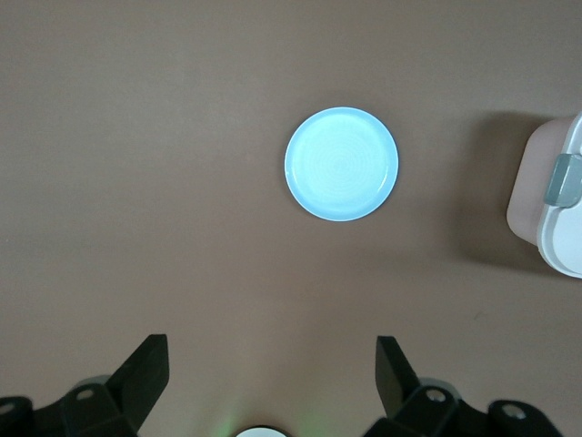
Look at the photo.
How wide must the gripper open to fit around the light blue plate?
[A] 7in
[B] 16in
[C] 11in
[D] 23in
A

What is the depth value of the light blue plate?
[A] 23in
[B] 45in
A

